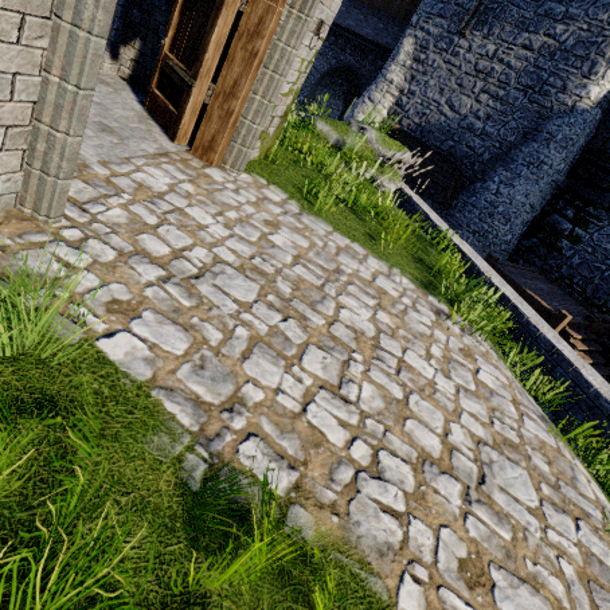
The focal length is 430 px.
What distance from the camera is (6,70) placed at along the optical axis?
239 cm

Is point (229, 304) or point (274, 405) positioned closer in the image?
point (274, 405)

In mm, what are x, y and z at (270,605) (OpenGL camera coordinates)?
(-172, -1363, -2113)

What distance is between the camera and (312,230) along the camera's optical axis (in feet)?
19.3

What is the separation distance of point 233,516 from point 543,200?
20159 mm

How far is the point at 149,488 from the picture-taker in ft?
7.12

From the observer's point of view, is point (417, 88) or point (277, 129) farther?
point (417, 88)

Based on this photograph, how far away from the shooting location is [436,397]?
4171 millimetres

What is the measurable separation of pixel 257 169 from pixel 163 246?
3.35 meters

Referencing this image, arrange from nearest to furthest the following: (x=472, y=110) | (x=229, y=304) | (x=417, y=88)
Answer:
(x=229, y=304), (x=472, y=110), (x=417, y=88)

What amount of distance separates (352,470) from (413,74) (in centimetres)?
2291

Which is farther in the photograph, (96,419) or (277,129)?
(277,129)

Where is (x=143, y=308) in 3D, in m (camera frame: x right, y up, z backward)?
(-1.20, -0.02, -3.08)

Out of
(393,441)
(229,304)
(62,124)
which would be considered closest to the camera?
(62,124)

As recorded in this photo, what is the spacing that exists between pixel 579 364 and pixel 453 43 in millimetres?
18616

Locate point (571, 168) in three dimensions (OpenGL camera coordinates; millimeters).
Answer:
(11242, 5909, -19024)

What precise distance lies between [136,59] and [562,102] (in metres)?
17.0

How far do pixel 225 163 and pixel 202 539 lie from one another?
5117 millimetres

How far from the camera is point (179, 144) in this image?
19.2 ft

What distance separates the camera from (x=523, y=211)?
18482mm

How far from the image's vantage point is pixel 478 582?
2817mm

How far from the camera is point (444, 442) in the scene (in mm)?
3689

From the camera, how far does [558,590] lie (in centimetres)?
311
